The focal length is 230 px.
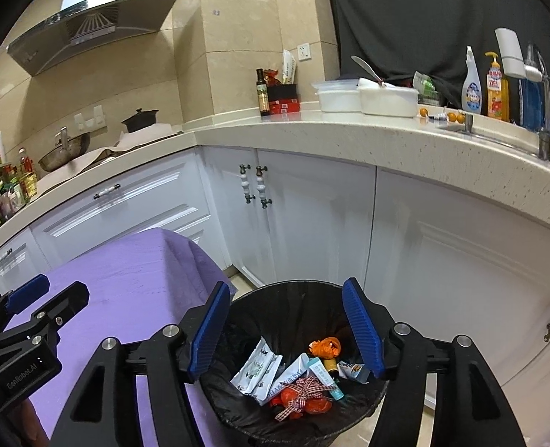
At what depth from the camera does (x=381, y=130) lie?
0.271 m

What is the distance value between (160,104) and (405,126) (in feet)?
4.590

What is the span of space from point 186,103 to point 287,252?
1086 mm

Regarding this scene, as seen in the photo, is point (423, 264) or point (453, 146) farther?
point (423, 264)

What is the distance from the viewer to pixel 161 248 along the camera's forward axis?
0.415 m

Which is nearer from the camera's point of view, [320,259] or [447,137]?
[447,137]

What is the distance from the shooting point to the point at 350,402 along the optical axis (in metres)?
0.243

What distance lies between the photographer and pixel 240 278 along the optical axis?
1.141 metres

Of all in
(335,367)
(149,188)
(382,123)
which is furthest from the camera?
(149,188)

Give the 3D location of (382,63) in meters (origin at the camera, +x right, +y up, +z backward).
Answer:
(0.427, 0.657, -0.677)

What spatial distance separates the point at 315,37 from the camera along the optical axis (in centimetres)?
81.1

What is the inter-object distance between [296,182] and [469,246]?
38.0 cm

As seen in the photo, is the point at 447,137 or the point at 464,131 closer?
the point at 447,137

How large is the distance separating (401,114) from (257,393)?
67.9cm

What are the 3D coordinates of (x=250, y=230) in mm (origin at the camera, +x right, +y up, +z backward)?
(-88, -24, -807)

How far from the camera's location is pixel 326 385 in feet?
1.005

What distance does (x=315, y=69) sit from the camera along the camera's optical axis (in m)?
0.908

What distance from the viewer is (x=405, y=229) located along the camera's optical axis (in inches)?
13.14

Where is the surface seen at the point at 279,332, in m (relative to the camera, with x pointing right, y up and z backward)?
(0.007, -0.207, -0.399)

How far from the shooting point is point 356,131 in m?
0.304

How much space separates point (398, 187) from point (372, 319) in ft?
0.971

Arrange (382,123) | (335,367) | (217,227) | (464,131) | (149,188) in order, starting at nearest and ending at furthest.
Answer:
(382,123), (335,367), (464,131), (149,188), (217,227)

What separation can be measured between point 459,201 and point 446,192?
2.4 cm
